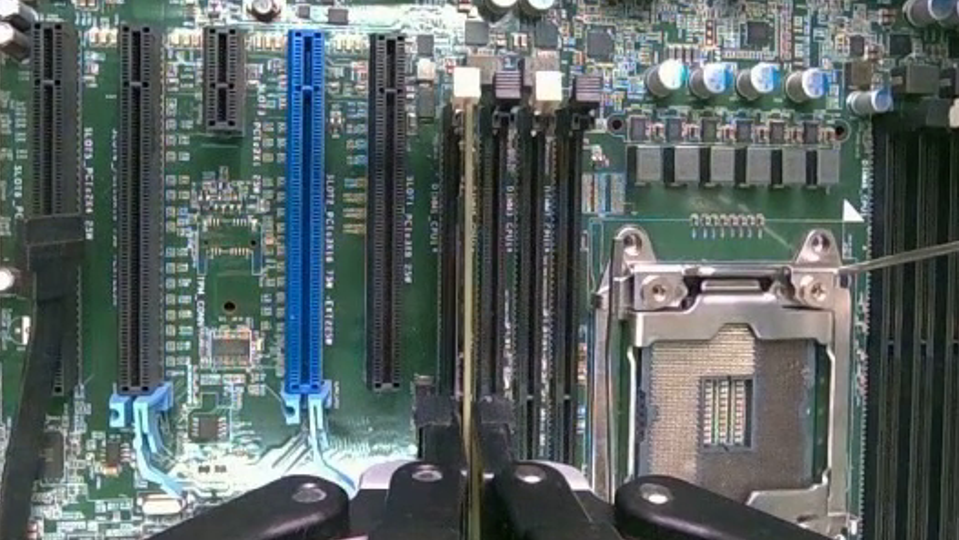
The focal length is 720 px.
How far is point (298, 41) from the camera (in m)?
0.180
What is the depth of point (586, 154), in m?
0.198
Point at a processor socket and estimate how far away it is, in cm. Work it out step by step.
Location: (728, 387)
Opposite edges: (593, 376), (849, 382)
Apparent size = sqrt((849 - 593)**2 + (382 - 376)**2) = 256 px
Actual size ~ 7.6 cm
Distance from the camera = focal length * actual size / apparent size = 720 * 7.6 / 256 = 21.4 cm
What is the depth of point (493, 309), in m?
0.194
